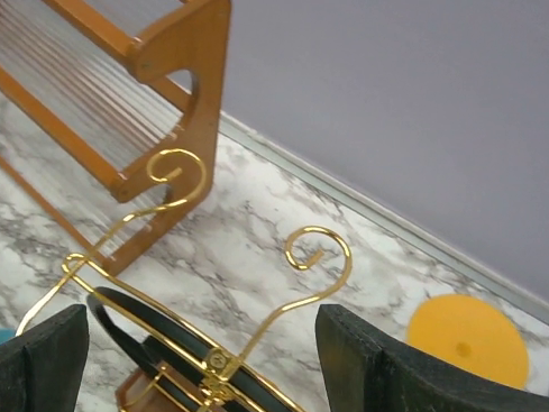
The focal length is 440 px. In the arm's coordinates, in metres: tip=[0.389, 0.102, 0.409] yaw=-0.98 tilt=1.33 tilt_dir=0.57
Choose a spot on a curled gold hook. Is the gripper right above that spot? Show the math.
Curled gold hook: at (82, 261)
Where the gripper would land: (194, 375)
Offset right in the picture ~ -0.077 m
Offset up in the picture ~ 0.083 m
Picture right, in the arm's axes = (cos(yaw), sin(yaw)) = (cos(-0.98), sin(-0.98)) = (0.557, -0.830)
Picture up, in the arm's axes = (-sin(yaw), cos(yaw)) = (0.830, 0.557)
Move = offset right * picture right + offset up * picture up = -0.077 * (0.557, -0.830) + 0.083 * (0.830, 0.557) = (0.026, 0.110) m
Target = tip + move = (0.389, 0.102) + (0.026, 0.110) = (0.415, 0.212) m
Length of the move = sqrt(0.026**2 + 0.110**2) = 0.113 m
Lined up (within 0.02 m)? 0.113 >= 0.02, so no
